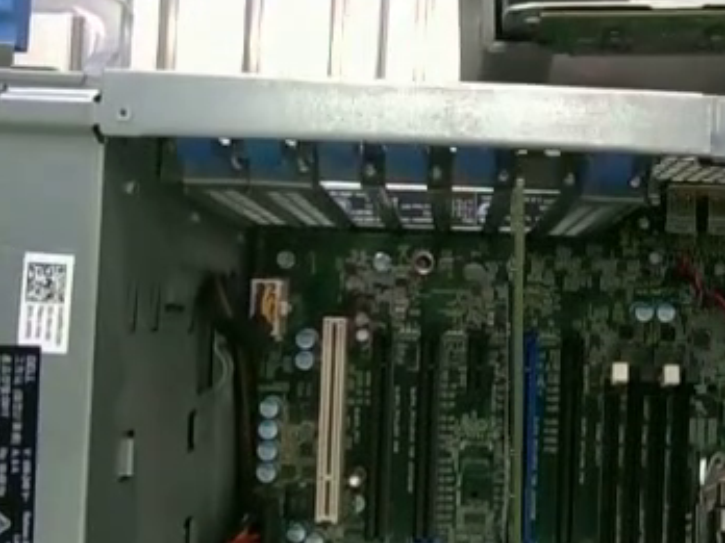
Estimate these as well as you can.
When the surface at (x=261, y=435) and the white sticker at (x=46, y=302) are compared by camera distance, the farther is the surface at (x=261, y=435).
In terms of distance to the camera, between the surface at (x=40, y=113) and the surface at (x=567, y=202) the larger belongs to the surface at (x=567, y=202).
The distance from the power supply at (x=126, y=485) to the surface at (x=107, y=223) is 77 mm.
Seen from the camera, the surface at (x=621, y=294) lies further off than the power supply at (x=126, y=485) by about 103 mm.
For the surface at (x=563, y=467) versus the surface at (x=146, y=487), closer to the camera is the surface at (x=146, y=487).
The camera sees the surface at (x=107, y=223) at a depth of 228 mm.
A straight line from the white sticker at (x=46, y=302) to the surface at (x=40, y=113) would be 48 mm long.
